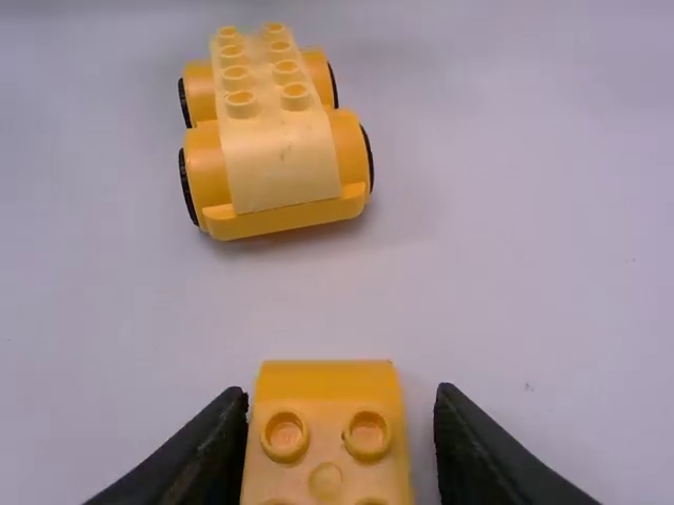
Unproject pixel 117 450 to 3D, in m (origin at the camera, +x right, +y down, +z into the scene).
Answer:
(-0.055, 0.049, 0.103)

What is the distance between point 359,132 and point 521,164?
0.278 ft

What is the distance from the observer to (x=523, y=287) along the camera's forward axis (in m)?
0.135

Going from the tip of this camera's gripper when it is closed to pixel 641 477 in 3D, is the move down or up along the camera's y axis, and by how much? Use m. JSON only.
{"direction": "down", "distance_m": 0.018}

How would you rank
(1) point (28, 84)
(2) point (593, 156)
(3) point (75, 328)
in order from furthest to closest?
(1) point (28, 84) > (2) point (593, 156) > (3) point (75, 328)

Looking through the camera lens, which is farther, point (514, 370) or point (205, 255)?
point (205, 255)

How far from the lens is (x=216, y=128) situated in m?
0.129

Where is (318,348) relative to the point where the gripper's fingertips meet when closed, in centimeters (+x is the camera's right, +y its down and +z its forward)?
(-0.6, -0.8, 2.6)

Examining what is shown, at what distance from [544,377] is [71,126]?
22.4 centimetres

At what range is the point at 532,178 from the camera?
0.170 m

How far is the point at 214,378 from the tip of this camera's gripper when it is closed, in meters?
0.041

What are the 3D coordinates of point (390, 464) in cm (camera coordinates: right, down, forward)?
(1.0, 3.8, 7.6)

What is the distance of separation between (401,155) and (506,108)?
0.068m

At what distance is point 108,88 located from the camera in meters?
0.218

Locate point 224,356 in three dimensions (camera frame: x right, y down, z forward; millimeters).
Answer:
(-33, 29, 119)

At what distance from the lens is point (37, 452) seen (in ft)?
0.335

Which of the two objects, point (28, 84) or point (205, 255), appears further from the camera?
point (28, 84)

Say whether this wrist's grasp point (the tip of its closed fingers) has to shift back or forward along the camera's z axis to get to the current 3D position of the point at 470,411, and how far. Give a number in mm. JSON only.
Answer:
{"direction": "back", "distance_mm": 18}

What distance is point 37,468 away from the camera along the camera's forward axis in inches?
3.94

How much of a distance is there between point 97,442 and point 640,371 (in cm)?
14.8

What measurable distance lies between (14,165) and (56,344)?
0.102 meters

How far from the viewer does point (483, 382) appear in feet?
0.375

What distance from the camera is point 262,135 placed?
0.401ft

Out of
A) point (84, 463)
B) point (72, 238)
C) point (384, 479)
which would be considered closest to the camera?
point (384, 479)

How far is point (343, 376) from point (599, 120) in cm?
19.1

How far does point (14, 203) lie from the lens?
16.1 cm

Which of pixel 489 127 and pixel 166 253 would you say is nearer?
pixel 166 253
